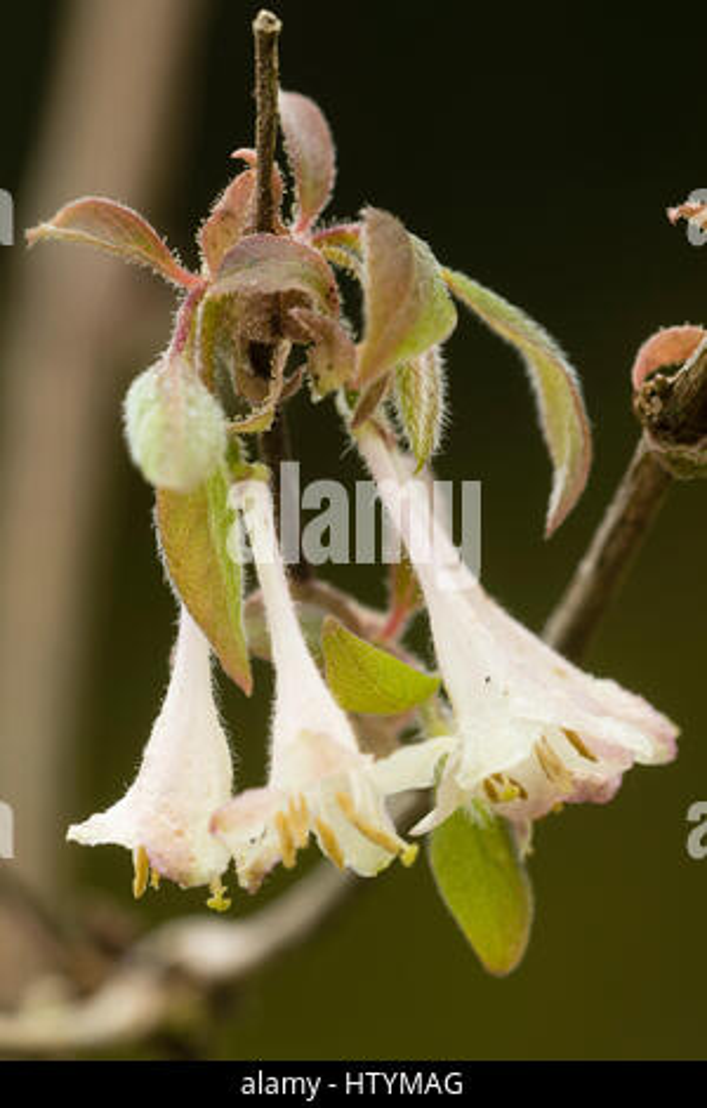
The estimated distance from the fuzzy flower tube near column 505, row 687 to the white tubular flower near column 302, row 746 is 0.010 m.
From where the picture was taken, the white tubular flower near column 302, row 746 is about 0.097 m away.
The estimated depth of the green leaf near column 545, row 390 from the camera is 0.107 m.
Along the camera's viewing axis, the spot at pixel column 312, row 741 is 0.097 m out.
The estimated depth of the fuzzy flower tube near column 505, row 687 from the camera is 0.103 m.
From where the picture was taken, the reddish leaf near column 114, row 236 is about 0.104 m away.
